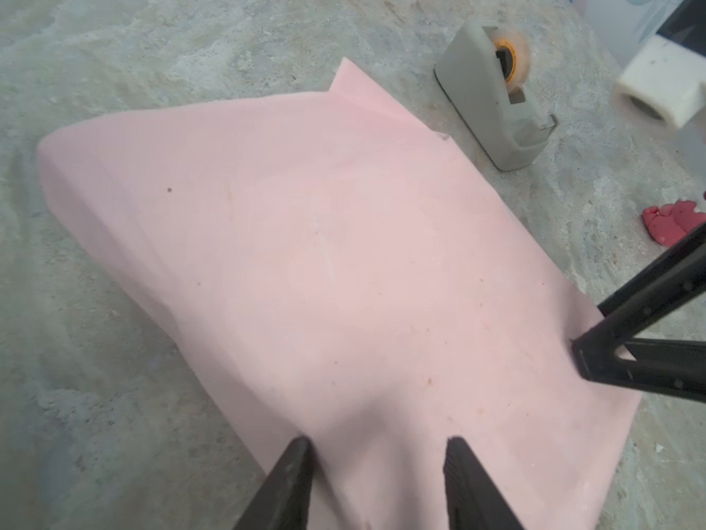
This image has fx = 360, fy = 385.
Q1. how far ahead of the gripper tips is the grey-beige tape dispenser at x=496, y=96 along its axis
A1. It's 0.246 m.

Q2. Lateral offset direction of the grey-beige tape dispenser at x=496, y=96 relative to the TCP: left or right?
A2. From what I can see, right.

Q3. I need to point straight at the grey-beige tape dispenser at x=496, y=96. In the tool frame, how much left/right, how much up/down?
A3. You'd move 0.092 m to the right and 0.061 m up.

